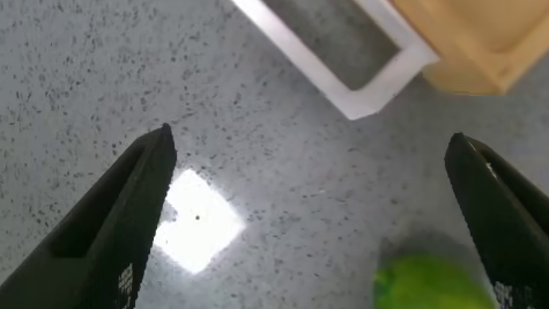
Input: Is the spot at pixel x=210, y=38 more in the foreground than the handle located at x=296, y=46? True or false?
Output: false
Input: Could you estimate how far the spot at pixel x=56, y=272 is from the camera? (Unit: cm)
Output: Approximately 7.0 cm.
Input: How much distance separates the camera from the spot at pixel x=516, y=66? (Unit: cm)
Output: 17.7 cm or so.
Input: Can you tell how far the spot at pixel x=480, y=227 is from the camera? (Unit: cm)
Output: 10.0 cm.
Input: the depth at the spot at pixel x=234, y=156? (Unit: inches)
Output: Somewhere near 10.4 in.
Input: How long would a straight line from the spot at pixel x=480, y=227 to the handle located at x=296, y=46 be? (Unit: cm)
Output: Straight line: 14.4 cm.
